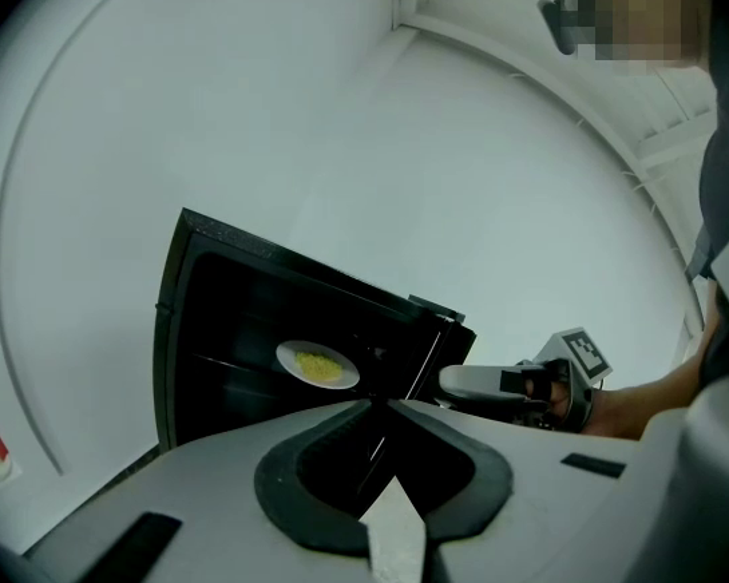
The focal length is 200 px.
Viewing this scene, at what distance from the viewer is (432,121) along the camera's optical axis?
0.851 m

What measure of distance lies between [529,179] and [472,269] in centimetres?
63.4

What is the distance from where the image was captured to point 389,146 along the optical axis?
0.878 meters

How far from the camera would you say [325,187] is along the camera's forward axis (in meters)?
0.913

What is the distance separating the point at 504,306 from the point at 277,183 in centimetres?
120.0

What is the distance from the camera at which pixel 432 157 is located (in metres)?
0.865

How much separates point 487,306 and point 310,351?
88.0 centimetres

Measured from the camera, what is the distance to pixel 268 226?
824 millimetres

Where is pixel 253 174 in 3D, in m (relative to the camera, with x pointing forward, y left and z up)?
(0.646, 0.411, 0.432)

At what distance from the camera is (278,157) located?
707mm

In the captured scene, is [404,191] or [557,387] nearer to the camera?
[557,387]

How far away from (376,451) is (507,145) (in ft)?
4.707

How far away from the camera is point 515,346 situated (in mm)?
887

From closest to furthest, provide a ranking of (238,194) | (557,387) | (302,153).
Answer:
(557,387)
(238,194)
(302,153)

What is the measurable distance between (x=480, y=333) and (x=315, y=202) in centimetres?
103.6

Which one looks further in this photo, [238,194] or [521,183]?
[521,183]

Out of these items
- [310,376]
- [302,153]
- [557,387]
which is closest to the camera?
[557,387]

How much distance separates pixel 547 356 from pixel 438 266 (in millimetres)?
780

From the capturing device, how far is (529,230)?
0.846 meters

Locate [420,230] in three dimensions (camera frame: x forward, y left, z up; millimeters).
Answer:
(892, -256, 284)

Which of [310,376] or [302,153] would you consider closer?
[310,376]

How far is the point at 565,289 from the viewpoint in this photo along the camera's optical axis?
33.18 inches

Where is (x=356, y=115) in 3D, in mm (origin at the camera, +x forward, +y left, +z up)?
(872, 55, 919)
